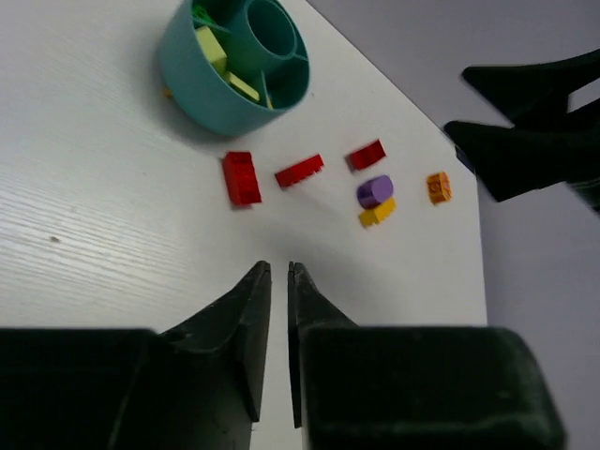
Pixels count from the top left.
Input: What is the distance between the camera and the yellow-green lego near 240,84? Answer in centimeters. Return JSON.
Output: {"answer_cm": 36.1}
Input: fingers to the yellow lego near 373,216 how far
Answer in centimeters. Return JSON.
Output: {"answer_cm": 44.0}
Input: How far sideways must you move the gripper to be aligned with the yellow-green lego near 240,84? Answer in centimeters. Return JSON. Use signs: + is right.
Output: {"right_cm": -4.8}
